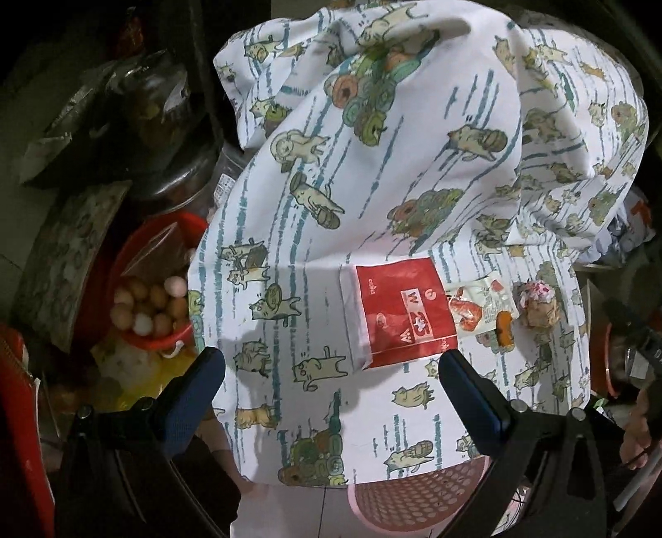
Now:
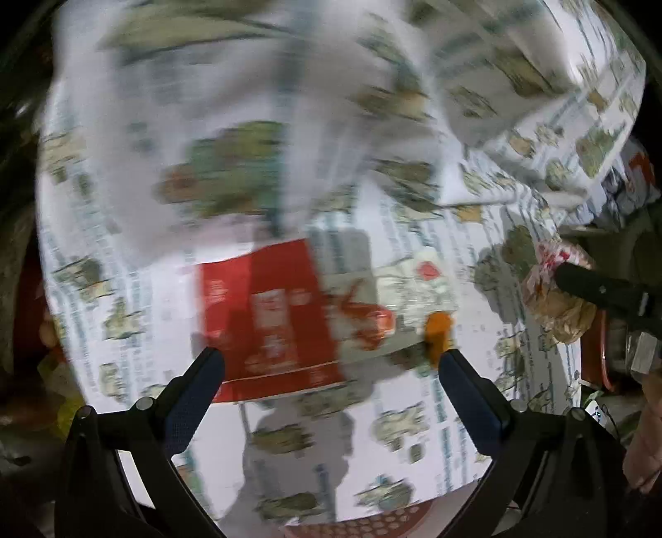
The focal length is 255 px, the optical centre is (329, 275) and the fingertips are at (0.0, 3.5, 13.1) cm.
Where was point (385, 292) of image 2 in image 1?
[476, 296]
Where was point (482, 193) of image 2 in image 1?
[526, 237]
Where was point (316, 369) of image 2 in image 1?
[443, 340]
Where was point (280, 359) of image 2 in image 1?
[423, 333]
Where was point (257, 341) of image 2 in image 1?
[408, 321]
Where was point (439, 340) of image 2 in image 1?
[504, 329]
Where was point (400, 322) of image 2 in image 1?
[484, 315]
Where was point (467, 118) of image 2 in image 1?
[525, 190]
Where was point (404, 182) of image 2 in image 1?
[491, 229]
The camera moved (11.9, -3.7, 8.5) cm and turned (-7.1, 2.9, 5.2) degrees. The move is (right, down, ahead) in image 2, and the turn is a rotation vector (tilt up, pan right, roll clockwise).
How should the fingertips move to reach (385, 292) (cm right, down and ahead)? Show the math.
In image 1: (476, 296)
Lens distortion: too large to triangulate
Depth ≈ 18.4 cm
Right of the camera = (x − centre x) × depth ÷ focal length = (385 − 329) × 18.4 ÷ 255 = 4.0 cm
Down from the camera = (y − centre y) × depth ÷ focal length = (292 − 275) × 18.4 ÷ 255 = 1.2 cm
From the fingertips = (right, down, depth) − fingertips = (4.0, 1.2, 18.4) − (0.0, 3.5, 13.1) = (4.0, -2.3, 5.3) cm
Between the fingers? no
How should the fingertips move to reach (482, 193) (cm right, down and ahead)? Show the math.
In image 1: (526, 237)
Lens distortion: too large to triangulate
Depth ≈ 19.7 cm
Right of the camera ≈ 14.3 cm
Down from the camera ≈ -7.7 cm
From the fingertips = (right, down, depth) − fingertips = (14.3, -7.7, 19.7) − (0.0, 3.5, 13.1) = (14.3, -11.2, 6.6) cm
Between the fingers? no
